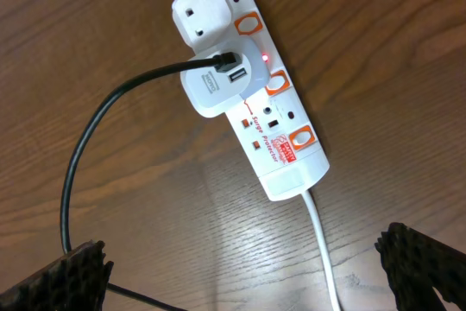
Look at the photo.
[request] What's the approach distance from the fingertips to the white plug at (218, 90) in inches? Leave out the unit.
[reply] 5.9
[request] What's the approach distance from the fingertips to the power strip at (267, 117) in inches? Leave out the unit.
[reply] 6.7
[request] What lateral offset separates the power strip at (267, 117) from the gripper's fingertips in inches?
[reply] 1.2 right
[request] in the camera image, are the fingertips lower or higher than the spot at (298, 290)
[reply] higher
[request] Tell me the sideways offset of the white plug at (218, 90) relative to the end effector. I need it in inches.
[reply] 0.5 left
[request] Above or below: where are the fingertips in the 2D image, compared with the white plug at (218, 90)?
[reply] below
